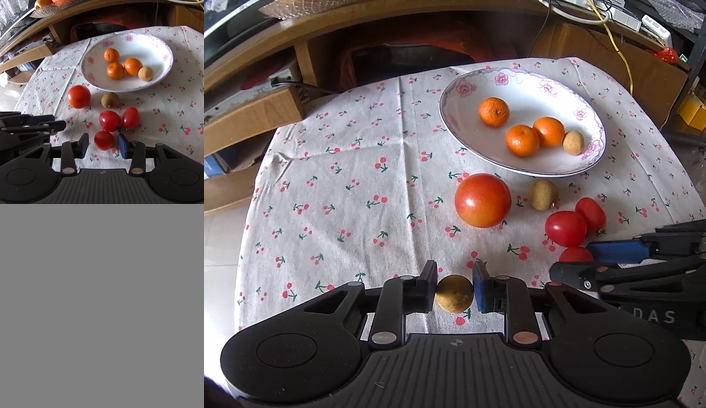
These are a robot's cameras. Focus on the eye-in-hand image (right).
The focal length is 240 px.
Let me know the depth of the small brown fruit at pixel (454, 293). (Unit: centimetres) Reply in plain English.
Relative to the camera, the small brown fruit at pixel (454, 293) sits at a depth of 13.2cm.
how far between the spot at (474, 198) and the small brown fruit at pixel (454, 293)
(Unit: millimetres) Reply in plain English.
The 3D distance between the spot at (474, 198) and the small brown fruit at pixel (454, 293) comes to 71mm.
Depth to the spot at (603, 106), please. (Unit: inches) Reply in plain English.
The spot at (603, 106) lies at roughly 11.9in from the camera.
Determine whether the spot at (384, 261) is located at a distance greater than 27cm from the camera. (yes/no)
No.
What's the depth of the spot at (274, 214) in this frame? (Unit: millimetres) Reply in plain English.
The spot at (274, 214) is at a depth of 194mm.
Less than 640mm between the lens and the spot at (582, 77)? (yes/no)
Yes.
